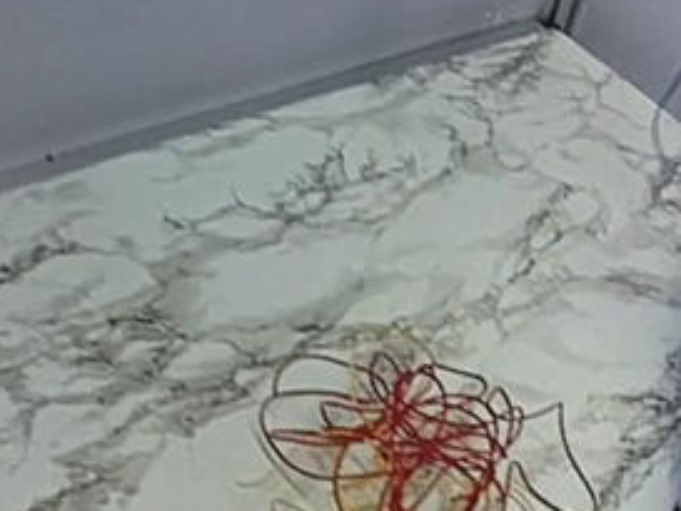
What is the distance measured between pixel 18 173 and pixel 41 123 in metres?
0.039

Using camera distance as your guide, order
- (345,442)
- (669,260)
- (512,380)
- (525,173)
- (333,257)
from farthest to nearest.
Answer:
1. (525,173)
2. (669,260)
3. (333,257)
4. (512,380)
5. (345,442)

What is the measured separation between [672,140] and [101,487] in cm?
54.9

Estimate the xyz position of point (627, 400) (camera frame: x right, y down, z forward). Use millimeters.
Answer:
(176, 93, 499)

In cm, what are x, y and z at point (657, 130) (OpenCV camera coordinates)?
(28.2, -10.6, 70.8)

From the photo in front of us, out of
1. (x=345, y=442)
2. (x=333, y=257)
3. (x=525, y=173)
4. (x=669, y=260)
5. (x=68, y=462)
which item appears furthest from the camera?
(x=525, y=173)

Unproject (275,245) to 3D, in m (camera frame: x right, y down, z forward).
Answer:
(-0.042, -0.006, 0.550)

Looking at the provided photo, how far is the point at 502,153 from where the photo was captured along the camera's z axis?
2.143 feet

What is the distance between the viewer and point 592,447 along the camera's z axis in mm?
473

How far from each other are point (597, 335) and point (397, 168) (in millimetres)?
194

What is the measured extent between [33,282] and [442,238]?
0.272 metres

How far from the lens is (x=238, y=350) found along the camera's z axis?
1.596 feet

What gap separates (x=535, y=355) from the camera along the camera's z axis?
1.692 feet

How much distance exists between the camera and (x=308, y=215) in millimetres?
572

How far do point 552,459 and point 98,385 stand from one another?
0.845 ft

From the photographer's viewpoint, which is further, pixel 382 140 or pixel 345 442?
pixel 382 140

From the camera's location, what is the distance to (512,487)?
1.469 feet

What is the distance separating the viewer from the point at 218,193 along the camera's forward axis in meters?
0.576

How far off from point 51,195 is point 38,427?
0.181 meters

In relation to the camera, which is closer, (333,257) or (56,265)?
(56,265)

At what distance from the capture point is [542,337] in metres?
0.526

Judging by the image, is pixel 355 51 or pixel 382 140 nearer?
pixel 382 140

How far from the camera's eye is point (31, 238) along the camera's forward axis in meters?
0.519
